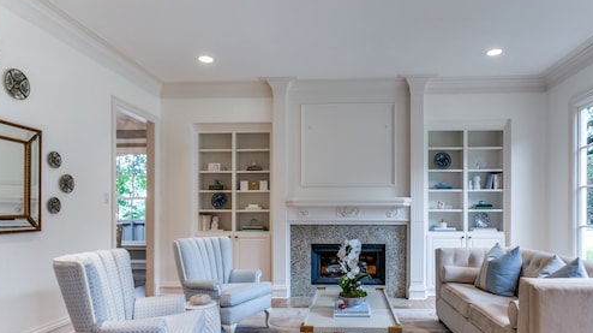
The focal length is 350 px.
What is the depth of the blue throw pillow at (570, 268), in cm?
223.4
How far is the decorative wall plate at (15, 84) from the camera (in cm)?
277.9
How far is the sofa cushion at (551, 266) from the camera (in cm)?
268.8
